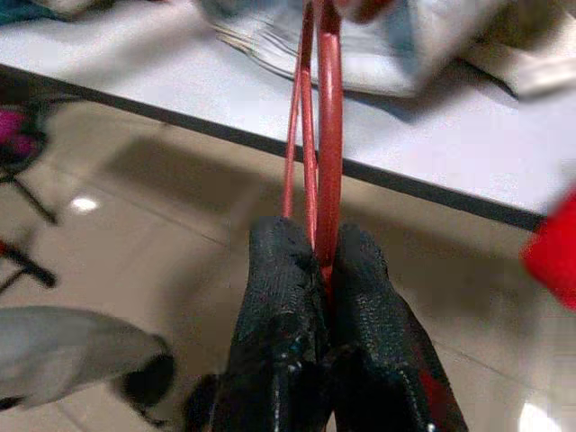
Point (562, 406) sits 28.6 in from the camera.
Point (151, 49) sits 15.1 in from the camera.
Point (375, 258) sits 3.0 in from the camera.
Point (484, 151) sits 9.1 in from the camera.
